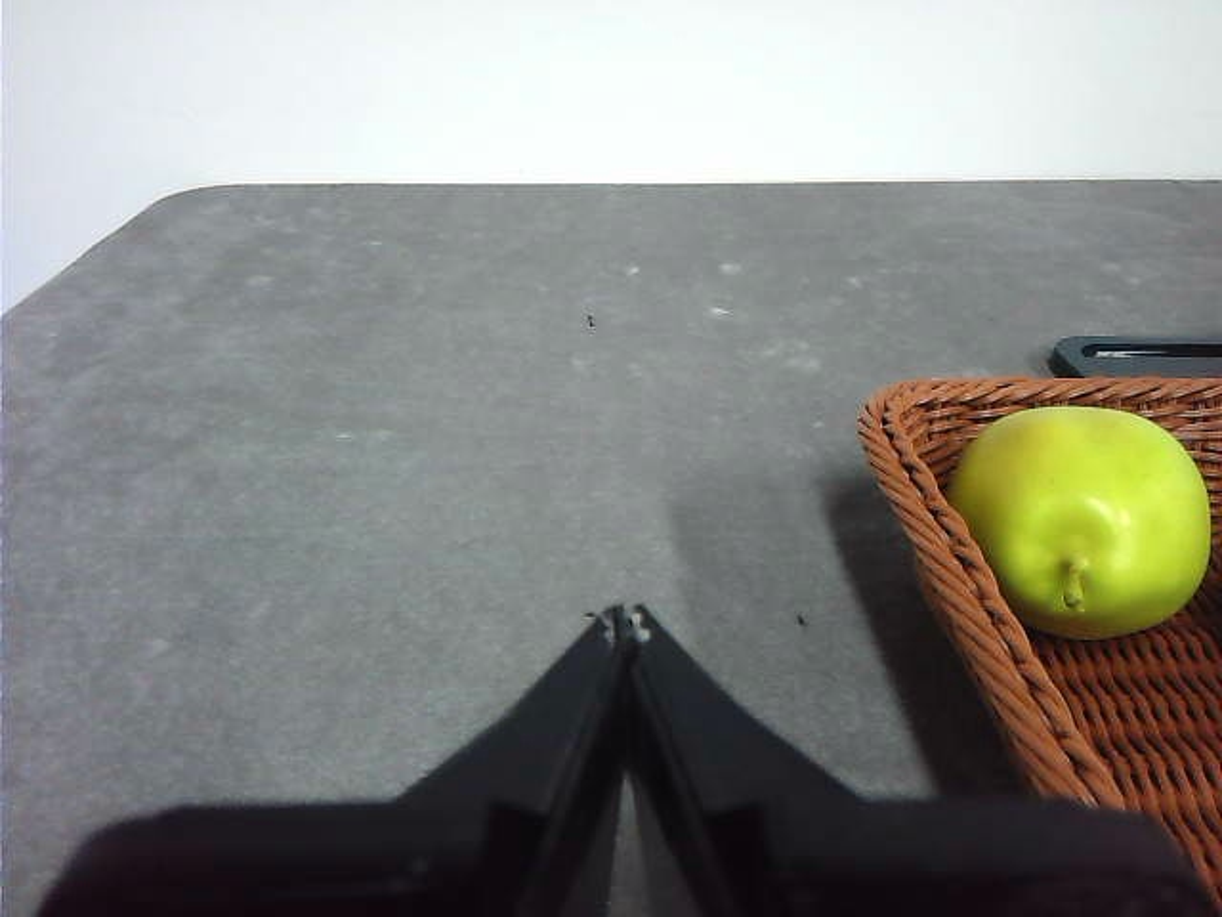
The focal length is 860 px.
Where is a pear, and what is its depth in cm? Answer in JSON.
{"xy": [1083, 518], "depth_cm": 23.6}
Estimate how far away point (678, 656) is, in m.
0.112
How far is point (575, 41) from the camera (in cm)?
67.6
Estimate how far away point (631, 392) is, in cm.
43.7
